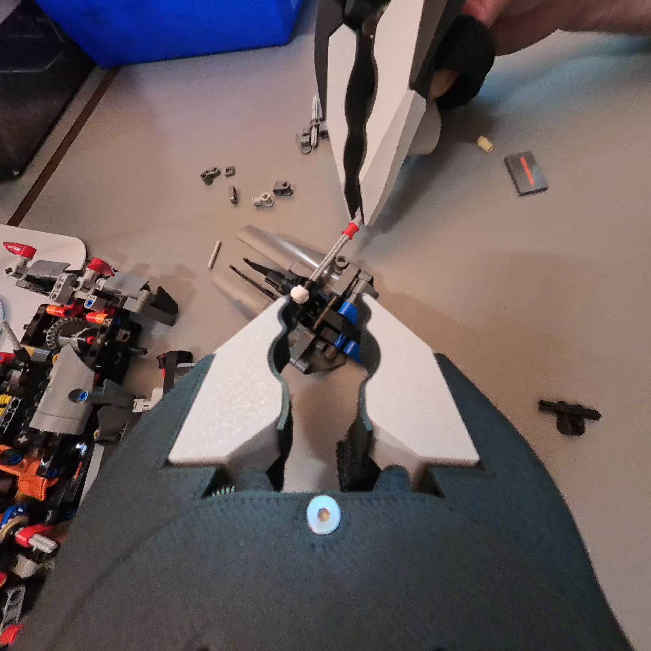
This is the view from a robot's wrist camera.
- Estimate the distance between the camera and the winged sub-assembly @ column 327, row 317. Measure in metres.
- about 0.154 meters
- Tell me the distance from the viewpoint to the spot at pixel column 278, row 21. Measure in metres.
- about 0.263 meters
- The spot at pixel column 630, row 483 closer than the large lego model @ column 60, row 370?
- yes
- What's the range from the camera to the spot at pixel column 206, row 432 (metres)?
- about 0.068 meters
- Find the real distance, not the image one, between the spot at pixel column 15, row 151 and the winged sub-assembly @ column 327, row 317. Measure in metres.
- about 0.427 meters
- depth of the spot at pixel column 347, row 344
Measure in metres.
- about 0.156 meters
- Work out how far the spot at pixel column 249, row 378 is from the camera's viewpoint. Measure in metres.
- about 0.083 meters
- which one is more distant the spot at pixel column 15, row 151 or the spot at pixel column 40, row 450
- the spot at pixel column 15, row 151
